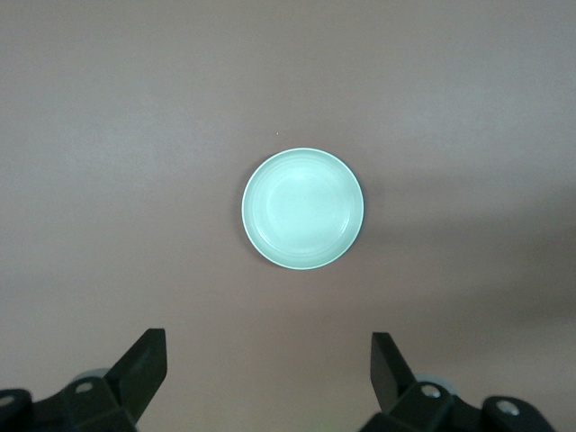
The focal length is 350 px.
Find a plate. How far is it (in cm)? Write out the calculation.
Location: (302, 202)
Edge pixels: (259, 251), (345, 165)
Apparent size = √((345 − 259)² + (251 − 165)²) = 122 px
Real size ≈ 18.2 cm
Depth = focal length × real size / apparent size = 350 × 18.2 / 122 = 52.2 cm
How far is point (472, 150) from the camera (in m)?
0.516
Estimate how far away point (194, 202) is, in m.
0.535
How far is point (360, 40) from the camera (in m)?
0.497
